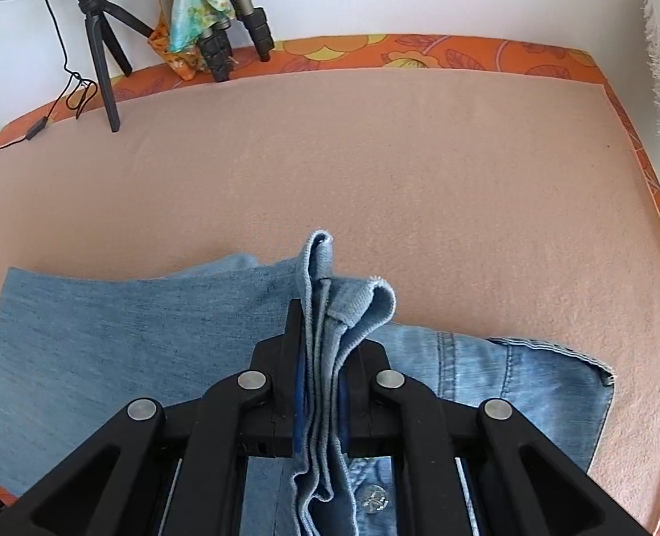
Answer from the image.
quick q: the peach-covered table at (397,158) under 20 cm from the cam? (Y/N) N.
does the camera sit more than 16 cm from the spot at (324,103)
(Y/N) Y.
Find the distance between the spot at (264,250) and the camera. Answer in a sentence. It's 27.9 cm away.
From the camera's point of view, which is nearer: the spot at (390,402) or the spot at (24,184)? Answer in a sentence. The spot at (390,402) is nearer the lens.
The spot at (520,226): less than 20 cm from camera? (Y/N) N.
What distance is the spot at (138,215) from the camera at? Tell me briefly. 31.4 cm, roughly.
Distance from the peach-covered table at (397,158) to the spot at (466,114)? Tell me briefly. 9.3 cm
